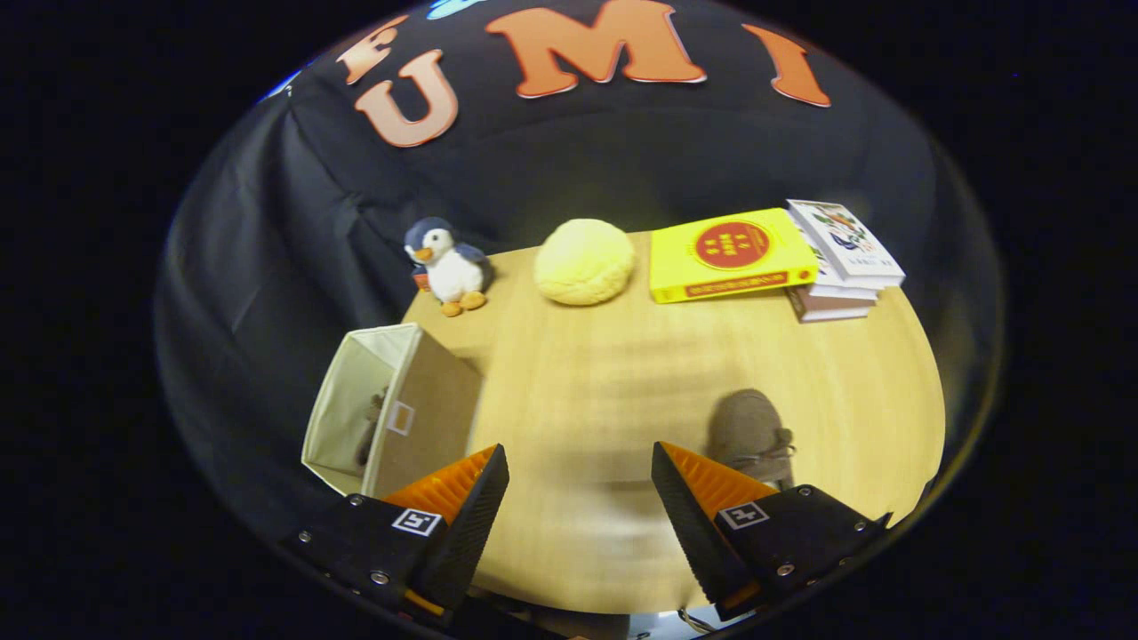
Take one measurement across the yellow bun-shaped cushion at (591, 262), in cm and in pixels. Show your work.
Real size ≈ 15.1 cm
Edge pixels: (535, 262), (633, 262)
Apparent size = 633 - 535 = 98 px
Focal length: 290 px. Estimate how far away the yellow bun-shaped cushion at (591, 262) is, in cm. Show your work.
Distance from the camera = focal length * real size / apparent size = 290 * 15.1 / 98 = 44.7 cm
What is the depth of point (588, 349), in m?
0.438
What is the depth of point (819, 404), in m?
0.275
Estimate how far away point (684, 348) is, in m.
0.394
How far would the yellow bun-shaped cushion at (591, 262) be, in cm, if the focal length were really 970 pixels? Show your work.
Distance from the camera = focal length * real size / apparent size = 970 * 15.1 / 98 = 149.5 cm
